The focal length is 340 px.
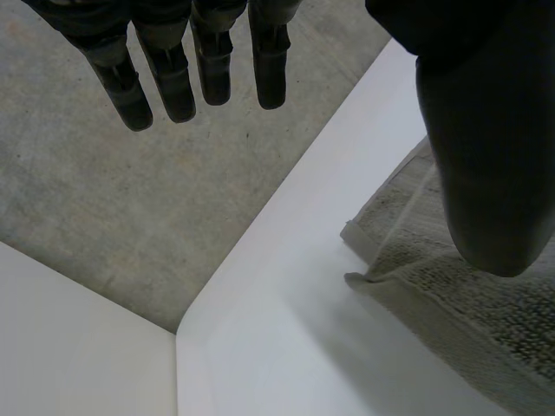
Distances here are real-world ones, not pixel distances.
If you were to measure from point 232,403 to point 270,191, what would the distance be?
36.1 cm

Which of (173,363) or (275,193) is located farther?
(275,193)

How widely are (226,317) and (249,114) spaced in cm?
33.1

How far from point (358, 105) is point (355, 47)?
13.9 cm

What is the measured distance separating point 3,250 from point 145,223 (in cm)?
19.1

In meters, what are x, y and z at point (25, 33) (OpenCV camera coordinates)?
(-0.349, -0.246, 0.467)

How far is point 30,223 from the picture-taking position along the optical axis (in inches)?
20.14

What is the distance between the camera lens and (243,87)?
56.7 cm

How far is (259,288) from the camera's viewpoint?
0.437 metres

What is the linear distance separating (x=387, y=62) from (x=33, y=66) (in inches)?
21.16

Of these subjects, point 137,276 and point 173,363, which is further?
point 137,276

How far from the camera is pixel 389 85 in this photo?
20.01 inches

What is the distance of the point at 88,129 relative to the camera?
1.677ft

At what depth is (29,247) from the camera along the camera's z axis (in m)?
0.517

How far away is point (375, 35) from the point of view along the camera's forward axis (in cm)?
62.0

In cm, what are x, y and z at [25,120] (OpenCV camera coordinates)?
(-36.4, -13.0, 48.6)

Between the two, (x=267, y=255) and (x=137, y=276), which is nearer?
(x=267, y=255)

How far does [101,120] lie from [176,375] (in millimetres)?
393

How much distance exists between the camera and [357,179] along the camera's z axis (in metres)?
0.417

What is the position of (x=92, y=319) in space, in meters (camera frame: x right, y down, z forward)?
(-0.256, 0.150, 0.466)

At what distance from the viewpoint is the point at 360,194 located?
394 millimetres
